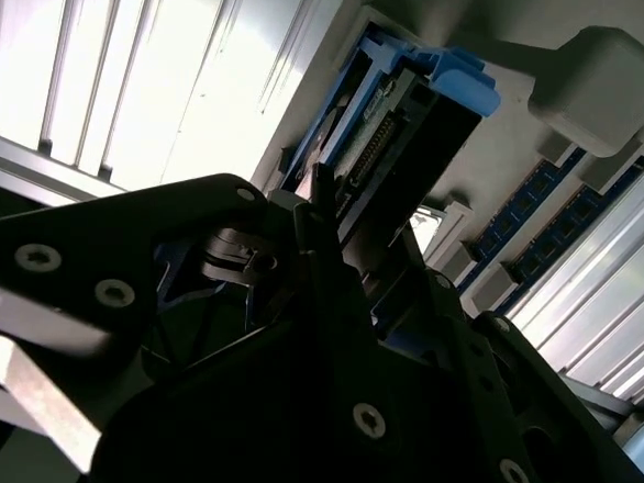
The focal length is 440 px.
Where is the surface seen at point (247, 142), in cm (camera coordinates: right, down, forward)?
(-4.8, -6.4, 27.9)

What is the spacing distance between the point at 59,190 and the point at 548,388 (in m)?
0.309

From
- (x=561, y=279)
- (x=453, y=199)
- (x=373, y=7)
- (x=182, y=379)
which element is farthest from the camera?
(x=561, y=279)

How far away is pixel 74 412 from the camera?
62 mm

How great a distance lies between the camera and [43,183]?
0.291m

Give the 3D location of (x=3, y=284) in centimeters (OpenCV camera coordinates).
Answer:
(-4.6, 0.6, 6.2)

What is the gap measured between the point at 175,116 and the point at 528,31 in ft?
0.697

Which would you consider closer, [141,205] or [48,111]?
[141,205]

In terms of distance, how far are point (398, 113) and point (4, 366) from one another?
0.106 m

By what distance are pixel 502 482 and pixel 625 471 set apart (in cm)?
4.3

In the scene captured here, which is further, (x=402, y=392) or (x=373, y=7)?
(x=373, y=7)

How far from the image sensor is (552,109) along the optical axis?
12.8 centimetres

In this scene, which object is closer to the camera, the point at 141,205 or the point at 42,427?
the point at 42,427

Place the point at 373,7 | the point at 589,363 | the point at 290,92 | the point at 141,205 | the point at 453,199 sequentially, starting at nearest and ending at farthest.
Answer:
1. the point at 141,205
2. the point at 373,7
3. the point at 290,92
4. the point at 453,199
5. the point at 589,363

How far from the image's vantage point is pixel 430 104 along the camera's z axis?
116 millimetres

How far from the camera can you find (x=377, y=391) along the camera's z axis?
0.072m

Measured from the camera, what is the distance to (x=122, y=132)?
27.5 centimetres

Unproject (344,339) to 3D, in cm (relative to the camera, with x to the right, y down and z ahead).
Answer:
(0.4, 1.8, 7.9)

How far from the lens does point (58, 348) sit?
66 mm

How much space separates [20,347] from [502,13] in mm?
266

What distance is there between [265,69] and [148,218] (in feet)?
0.643

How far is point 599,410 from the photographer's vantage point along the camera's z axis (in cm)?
40.4

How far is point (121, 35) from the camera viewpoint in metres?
0.248
